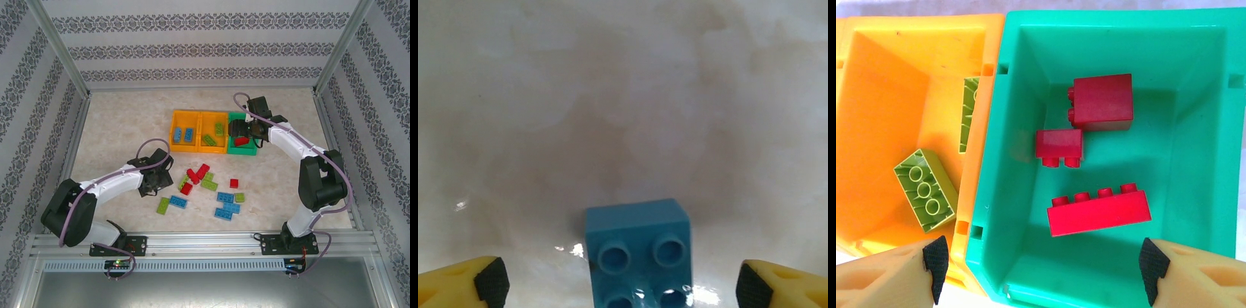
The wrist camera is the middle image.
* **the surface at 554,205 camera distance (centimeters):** 10.4
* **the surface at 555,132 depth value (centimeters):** 9.9
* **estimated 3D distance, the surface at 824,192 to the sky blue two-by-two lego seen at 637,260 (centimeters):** 7.7
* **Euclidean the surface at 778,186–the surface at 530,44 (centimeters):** 9.9
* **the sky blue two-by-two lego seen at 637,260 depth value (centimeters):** 8.8
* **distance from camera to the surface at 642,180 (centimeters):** 10.5
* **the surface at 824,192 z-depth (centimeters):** 11.2
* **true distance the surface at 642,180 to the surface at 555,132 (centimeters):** 3.4
